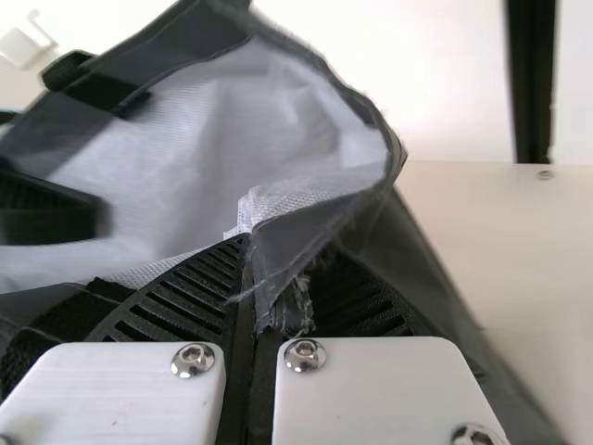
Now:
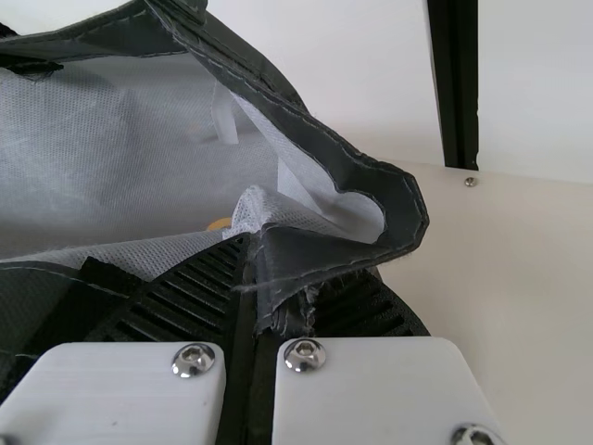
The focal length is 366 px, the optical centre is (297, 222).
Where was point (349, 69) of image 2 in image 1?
[420, 78]
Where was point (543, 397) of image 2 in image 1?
out of view
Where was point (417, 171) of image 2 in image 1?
[487, 170]
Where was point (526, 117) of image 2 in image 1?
out of view
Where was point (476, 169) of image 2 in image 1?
[550, 162]
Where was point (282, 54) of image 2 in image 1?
[352, 71]
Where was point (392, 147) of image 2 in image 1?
[459, 150]
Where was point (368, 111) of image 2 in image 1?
[436, 117]
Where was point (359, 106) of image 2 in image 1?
[427, 112]
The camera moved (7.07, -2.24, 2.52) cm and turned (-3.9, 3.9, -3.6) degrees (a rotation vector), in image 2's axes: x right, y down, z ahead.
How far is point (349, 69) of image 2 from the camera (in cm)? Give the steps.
In image 1: (420, 78)
Lens distortion: small
Without the rotation = (420, 78) rotated by (3.9, -3.9, 3.6) degrees = (406, 59)
Disparity in x = 406 - 349 = 57 px
Pixels from centre = 406 - 297 = 109 px
Depth = (focal length · move right - pixels from centre · move ahead) / disparity = (366 · 7.07 - 109 · 2.52) / 57 = (2587.62 - 274.68) / 57 = 2312.94 / 57 = 40.6 cm
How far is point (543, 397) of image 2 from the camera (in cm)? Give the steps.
In image 1: out of view, so can't triangulate
Depth ≈ 29.8 cm
